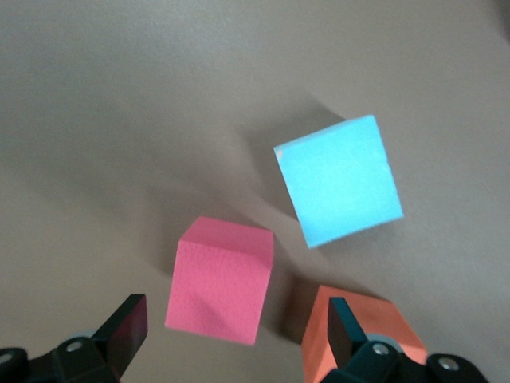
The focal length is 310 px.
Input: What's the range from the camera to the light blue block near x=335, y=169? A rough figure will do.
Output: about 18cm
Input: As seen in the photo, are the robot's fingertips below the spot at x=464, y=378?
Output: no
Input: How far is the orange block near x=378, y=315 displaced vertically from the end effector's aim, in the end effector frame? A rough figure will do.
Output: 3cm down
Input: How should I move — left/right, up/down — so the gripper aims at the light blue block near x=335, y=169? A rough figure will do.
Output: 6cm right / 8cm up
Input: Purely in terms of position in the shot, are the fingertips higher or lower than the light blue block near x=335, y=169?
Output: lower
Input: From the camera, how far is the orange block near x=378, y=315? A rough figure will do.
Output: about 23cm
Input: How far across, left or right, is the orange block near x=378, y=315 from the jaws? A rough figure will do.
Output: 10cm right
